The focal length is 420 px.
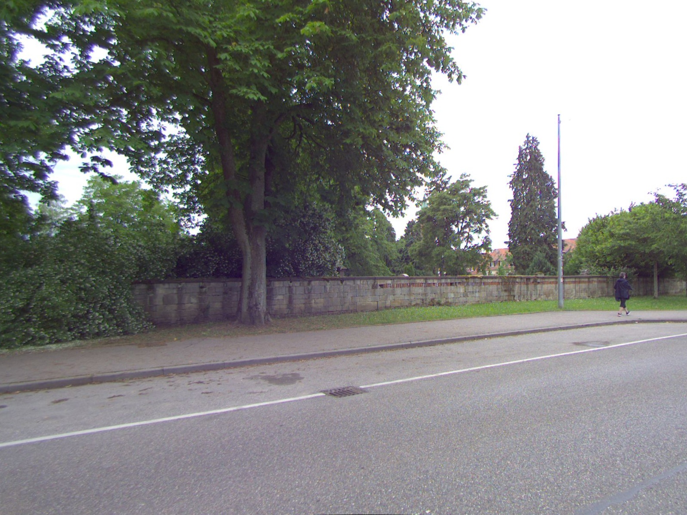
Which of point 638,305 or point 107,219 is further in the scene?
point 107,219

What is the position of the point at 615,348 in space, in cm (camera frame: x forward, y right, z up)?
(855, 570, -184)

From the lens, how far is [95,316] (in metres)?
10.4

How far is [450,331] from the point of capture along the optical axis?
35.9 feet

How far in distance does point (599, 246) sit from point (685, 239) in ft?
30.4

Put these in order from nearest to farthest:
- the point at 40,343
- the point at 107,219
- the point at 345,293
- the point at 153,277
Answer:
the point at 40,343 < the point at 153,277 < the point at 345,293 < the point at 107,219

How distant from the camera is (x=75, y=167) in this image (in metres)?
10.6

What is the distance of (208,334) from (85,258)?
349 cm

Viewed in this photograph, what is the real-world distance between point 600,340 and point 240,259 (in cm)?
983

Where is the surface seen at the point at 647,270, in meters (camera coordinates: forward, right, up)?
(27.95, 20.94, -0.87)

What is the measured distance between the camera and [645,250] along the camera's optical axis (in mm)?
24897

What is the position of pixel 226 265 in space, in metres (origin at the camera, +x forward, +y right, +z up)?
(14.84, -4.01, -0.27)

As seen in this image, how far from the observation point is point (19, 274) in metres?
9.45

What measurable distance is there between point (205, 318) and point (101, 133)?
6.98 m

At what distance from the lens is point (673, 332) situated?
35.3 ft

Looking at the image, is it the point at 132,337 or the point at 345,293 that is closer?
the point at 132,337

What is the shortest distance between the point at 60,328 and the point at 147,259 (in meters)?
3.68

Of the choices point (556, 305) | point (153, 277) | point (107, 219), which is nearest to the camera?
point (153, 277)

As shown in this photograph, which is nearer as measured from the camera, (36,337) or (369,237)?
(36,337)

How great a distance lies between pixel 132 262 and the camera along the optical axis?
43.4 feet

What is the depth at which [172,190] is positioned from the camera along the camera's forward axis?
54.9 feet

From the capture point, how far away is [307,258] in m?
15.0

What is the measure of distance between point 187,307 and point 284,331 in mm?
4133
